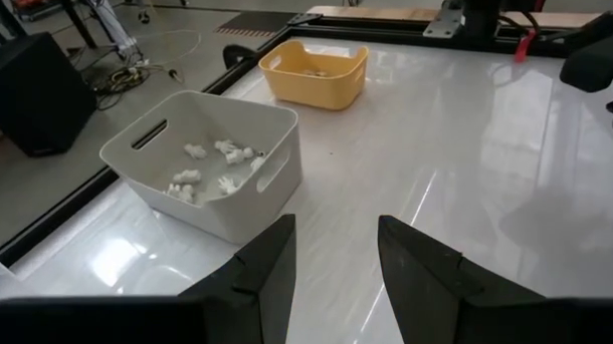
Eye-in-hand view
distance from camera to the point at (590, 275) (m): 0.258
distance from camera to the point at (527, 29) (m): 0.501
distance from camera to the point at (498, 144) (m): 0.376
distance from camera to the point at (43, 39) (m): 2.066
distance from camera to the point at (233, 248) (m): 0.335
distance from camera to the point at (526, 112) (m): 0.407
